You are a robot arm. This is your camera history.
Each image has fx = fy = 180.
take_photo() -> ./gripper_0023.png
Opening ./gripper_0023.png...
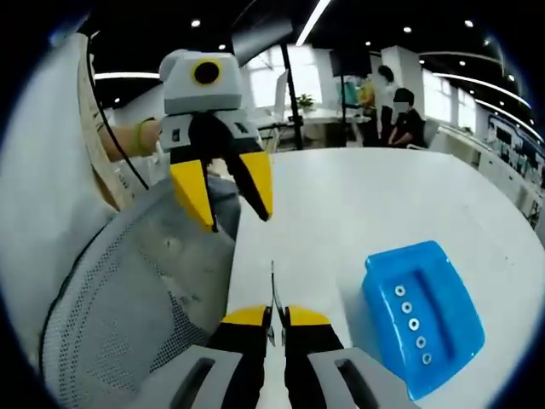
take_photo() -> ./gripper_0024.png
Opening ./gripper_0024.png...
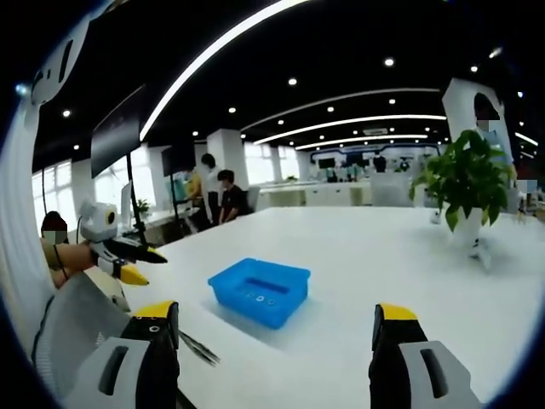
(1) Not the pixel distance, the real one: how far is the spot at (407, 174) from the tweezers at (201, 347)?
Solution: ~77.6 inches.
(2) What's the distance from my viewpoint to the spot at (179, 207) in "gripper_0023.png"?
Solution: ~9.4 inches.
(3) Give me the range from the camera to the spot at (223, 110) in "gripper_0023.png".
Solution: ~5.8 inches.
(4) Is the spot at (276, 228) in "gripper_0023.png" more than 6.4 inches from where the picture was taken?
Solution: Yes.
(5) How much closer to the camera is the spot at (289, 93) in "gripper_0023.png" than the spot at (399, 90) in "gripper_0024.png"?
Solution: 57.1 inches.
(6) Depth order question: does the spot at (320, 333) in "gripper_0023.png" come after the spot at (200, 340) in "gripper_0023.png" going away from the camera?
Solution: No.
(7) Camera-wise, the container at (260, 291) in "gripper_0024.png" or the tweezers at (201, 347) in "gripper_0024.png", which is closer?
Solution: The tweezers.
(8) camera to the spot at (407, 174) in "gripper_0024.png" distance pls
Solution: ~55.3 inches.
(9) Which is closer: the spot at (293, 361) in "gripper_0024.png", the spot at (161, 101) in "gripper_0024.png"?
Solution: The spot at (293, 361) in "gripper_0024.png".
